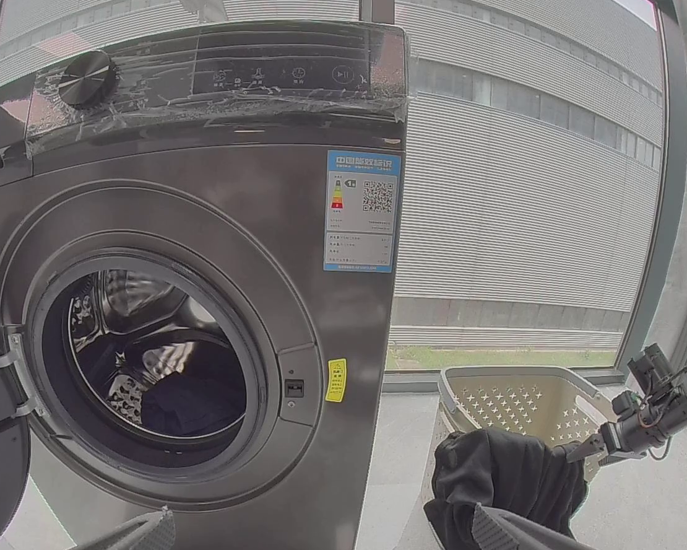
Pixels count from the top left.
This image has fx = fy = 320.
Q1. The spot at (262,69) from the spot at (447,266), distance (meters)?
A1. Approximately 1.051m.

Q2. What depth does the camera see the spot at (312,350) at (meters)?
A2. Approximately 0.337m.

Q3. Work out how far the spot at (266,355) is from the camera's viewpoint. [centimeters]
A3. Approximately 33.9cm.

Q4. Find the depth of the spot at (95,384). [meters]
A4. Approximately 0.403m.

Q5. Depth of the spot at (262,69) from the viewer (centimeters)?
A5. Approximately 26.6cm.

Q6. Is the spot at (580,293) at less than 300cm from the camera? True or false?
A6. True.

